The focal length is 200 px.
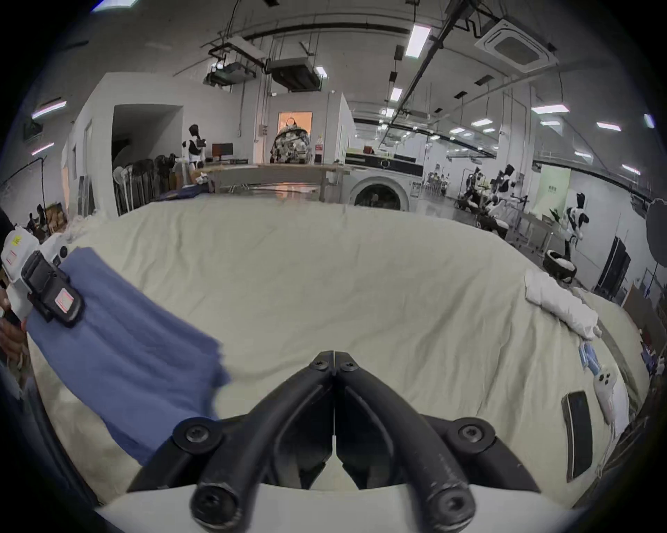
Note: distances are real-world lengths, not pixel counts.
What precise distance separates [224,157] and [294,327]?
6042 mm

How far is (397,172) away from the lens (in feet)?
4.134

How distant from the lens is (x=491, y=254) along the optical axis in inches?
21.75

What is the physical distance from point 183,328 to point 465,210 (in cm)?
710.5

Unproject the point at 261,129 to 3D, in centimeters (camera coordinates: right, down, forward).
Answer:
(-227.8, -432.7, 498.5)

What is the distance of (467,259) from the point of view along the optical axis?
0.493m

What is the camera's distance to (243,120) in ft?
14.948

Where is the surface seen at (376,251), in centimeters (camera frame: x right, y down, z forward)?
(10.5, -3.7, 47.6)

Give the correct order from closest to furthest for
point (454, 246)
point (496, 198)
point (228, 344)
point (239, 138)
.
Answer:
1. point (228, 344)
2. point (454, 246)
3. point (496, 198)
4. point (239, 138)

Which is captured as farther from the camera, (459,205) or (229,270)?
(459,205)

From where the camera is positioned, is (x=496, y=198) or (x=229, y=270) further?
(x=496, y=198)

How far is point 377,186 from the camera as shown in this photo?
1354 mm

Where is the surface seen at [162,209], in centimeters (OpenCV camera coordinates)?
(-78.8, -26.4, 66.3)

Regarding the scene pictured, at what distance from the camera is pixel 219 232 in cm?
49.7

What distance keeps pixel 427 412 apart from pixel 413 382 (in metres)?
0.042

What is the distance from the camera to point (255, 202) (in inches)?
31.89

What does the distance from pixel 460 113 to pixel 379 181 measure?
809.0 centimetres

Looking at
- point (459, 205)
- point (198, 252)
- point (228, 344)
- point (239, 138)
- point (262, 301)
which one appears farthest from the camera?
point (459, 205)

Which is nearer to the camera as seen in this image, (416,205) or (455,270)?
(455,270)

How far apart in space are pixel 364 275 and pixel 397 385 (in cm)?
22.3

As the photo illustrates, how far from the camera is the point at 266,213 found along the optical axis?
0.667 meters

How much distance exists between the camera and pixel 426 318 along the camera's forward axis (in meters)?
0.291

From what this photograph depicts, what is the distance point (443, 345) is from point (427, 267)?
0.734ft
